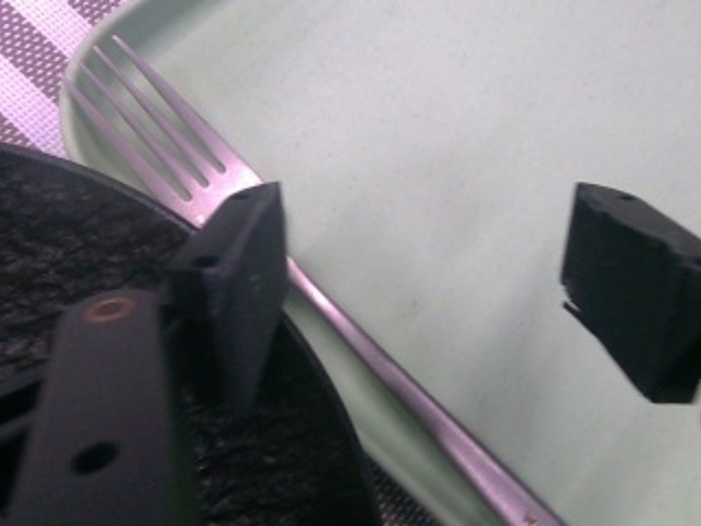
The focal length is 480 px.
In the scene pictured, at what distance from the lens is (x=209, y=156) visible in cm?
13.7

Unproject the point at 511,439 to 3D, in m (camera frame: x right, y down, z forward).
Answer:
(0.045, 0.050, 0.130)

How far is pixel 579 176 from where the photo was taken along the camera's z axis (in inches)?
5.72

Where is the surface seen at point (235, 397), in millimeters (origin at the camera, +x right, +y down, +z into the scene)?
(-19, 23, 83)

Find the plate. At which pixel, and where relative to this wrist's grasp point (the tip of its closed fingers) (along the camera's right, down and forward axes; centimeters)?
(9,250), offset (-9.1, 0.2, 0.7)

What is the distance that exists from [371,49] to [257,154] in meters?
0.05

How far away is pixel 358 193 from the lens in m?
0.14

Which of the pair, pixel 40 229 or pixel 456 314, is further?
pixel 456 314

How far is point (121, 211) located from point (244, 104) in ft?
0.16

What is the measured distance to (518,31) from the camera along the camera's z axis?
0.15 metres

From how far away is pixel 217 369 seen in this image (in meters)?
0.08

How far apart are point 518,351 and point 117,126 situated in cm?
12.7

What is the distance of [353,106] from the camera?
0.14 meters

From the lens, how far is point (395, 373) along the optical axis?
5.07 inches

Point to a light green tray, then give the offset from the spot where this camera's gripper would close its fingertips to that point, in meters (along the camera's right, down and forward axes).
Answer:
[544,110], offset (0.048, -0.045, 0.042)

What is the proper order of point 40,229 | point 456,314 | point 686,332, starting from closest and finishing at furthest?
1. point 686,332
2. point 40,229
3. point 456,314

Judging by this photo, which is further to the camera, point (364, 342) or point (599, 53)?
point (599, 53)

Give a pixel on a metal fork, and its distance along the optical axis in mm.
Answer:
(371, 351), 129 mm

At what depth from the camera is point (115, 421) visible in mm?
59

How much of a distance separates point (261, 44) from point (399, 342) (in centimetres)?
9.7
